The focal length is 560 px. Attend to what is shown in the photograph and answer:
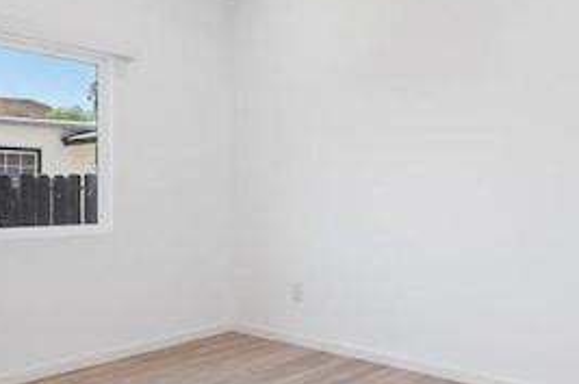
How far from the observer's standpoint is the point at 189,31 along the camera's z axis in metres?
4.47

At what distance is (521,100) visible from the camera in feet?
9.73

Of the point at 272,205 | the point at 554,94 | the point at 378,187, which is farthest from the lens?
the point at 272,205

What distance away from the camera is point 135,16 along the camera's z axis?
13.7ft

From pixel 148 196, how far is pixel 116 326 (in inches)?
36.3

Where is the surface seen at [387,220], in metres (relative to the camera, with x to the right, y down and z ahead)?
(0.67, 0.19, 3.66)

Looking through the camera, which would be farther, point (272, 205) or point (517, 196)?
point (272, 205)

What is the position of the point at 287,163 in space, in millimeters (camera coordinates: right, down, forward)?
(21, -214, 4318)

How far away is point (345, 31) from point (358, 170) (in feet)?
3.21

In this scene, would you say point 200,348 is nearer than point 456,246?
No

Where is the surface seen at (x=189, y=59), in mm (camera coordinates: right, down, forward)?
(-718, -1014, 4473)

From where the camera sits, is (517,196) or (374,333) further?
(374,333)

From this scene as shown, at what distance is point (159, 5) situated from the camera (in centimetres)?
429

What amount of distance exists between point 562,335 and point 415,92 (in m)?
1.68

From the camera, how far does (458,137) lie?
10.7 ft

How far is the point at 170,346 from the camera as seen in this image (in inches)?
169

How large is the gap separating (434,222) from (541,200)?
70cm

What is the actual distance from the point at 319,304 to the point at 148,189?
149cm

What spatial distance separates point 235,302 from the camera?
473cm

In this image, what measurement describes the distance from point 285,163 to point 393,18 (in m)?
1.37

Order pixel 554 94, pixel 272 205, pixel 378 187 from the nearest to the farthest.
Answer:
pixel 554 94 → pixel 378 187 → pixel 272 205

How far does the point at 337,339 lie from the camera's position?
3.96m

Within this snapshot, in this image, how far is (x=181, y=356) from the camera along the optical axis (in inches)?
160
